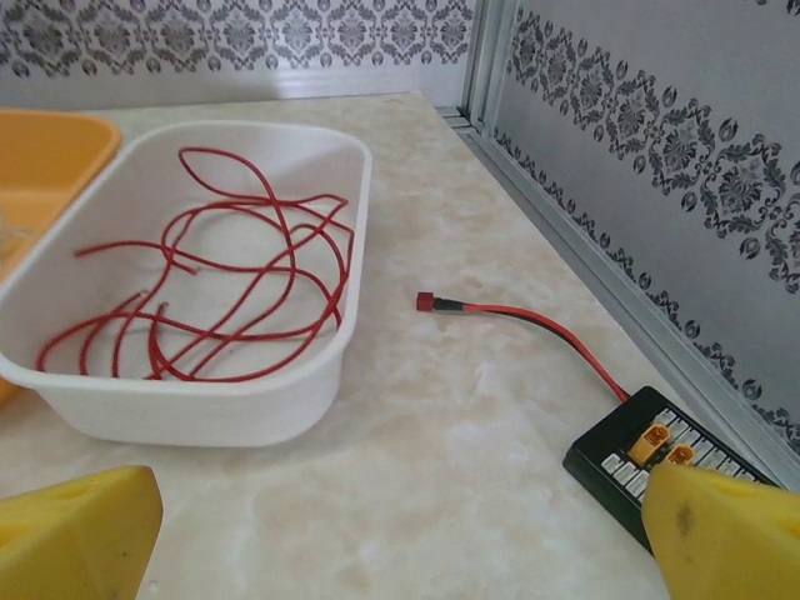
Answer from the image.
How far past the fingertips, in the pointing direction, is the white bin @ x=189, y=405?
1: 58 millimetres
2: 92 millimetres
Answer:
2: 92 millimetres
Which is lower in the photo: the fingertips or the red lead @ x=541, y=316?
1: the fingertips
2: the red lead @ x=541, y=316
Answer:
1: the fingertips
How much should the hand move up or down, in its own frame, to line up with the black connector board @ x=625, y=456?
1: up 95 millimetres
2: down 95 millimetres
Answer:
2: down 95 millimetres
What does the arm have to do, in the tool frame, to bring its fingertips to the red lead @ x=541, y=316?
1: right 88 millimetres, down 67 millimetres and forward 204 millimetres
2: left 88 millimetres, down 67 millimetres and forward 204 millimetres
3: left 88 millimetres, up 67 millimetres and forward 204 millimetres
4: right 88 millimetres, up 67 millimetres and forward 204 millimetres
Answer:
1: right 88 millimetres, down 67 millimetres and forward 204 millimetres
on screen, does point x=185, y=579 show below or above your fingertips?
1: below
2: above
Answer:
1: below
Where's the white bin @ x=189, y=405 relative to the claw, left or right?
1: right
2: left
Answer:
2: left
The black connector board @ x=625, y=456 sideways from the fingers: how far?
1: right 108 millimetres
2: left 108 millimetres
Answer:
1: right 108 millimetres
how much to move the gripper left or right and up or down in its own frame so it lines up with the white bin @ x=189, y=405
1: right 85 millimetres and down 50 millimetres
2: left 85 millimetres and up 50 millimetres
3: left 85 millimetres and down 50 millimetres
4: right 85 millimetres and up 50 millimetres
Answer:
3: left 85 millimetres and down 50 millimetres
